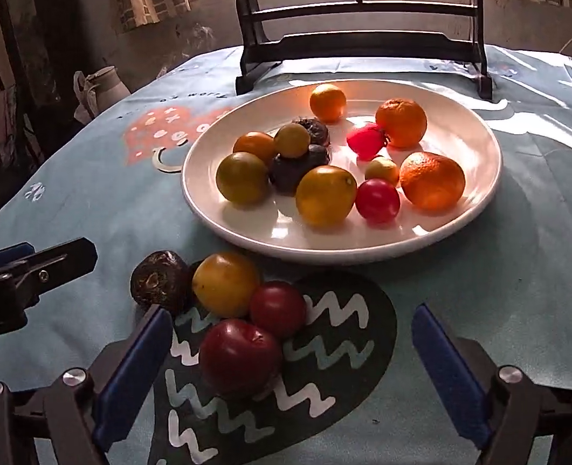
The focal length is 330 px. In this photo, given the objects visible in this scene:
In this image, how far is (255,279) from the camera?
0.597 ft

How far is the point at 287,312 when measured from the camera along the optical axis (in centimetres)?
16.4

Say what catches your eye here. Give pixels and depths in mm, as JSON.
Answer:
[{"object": "yellow fruit", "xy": [226, 284], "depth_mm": 174}, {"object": "dark wrinkled fruit", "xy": [159, 278], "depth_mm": 195}, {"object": "small red fruit", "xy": [277, 308], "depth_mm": 164}, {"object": "dark red plum", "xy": [241, 358], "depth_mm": 140}, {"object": "white oval plate", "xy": [476, 120], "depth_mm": 238}]

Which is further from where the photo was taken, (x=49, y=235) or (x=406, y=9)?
(x=406, y=9)

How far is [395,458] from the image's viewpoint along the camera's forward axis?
11.7 cm

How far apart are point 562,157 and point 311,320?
0.267m

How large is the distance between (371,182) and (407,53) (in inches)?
12.63

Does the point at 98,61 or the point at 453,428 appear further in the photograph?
the point at 98,61

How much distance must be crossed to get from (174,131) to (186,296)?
25.0cm

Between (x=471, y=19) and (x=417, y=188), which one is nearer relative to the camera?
(x=417, y=188)

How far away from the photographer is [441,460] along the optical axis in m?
0.109

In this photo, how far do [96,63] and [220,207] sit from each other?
1.593 metres

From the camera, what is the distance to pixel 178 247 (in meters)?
0.237

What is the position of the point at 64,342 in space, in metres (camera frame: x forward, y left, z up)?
(0.189, 0.158, -0.080)

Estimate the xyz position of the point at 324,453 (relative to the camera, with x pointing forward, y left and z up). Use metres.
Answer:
(0.126, -0.017, -0.101)

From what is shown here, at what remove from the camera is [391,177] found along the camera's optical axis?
0.695 feet

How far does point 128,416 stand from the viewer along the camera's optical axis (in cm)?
7.2

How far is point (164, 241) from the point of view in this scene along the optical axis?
9.63 inches
